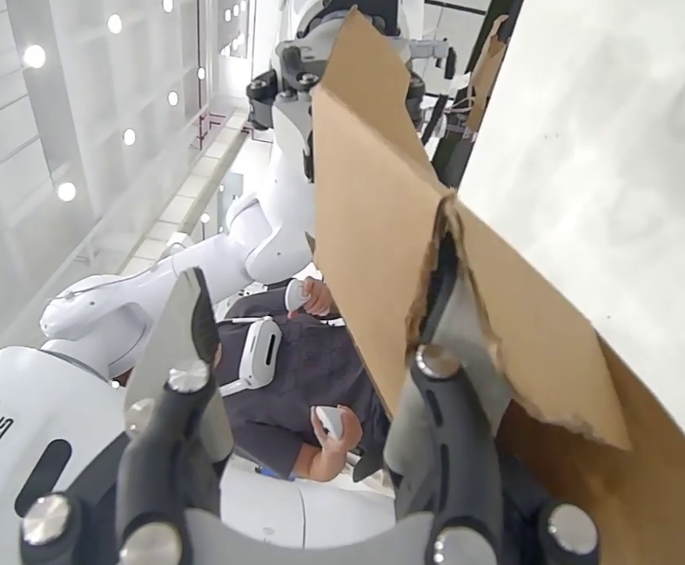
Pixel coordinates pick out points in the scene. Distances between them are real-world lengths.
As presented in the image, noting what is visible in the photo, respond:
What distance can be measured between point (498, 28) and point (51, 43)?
519.2cm

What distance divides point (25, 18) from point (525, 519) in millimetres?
5816

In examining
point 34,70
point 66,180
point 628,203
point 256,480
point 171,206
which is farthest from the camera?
point 171,206

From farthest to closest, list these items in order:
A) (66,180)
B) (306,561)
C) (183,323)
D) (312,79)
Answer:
(66,180) → (312,79) → (183,323) → (306,561)

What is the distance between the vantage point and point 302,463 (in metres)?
0.90

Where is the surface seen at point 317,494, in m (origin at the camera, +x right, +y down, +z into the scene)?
(-0.033, 0.252, 0.502)

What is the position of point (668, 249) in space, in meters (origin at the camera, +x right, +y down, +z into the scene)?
(0.213, -0.022, 0.268)

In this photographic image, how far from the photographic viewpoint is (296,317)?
3.397 feet

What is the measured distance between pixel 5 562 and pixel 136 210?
255.34 inches

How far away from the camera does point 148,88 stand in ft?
19.00

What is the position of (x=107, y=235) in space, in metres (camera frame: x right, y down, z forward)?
(-3.345, -0.690, 5.617)

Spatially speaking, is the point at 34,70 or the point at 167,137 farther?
the point at 167,137

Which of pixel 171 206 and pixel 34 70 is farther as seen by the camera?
pixel 171 206

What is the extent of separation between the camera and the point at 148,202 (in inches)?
241.19

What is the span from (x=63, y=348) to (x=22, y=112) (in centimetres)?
510.6

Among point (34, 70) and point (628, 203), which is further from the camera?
point (34, 70)

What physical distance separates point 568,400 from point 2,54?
5.50 metres

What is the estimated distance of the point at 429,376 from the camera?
85mm

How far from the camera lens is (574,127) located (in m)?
0.38

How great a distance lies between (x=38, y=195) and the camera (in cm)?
451.0

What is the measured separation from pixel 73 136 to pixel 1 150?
896 mm

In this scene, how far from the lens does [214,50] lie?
6404 mm

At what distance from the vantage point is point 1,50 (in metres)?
3.67
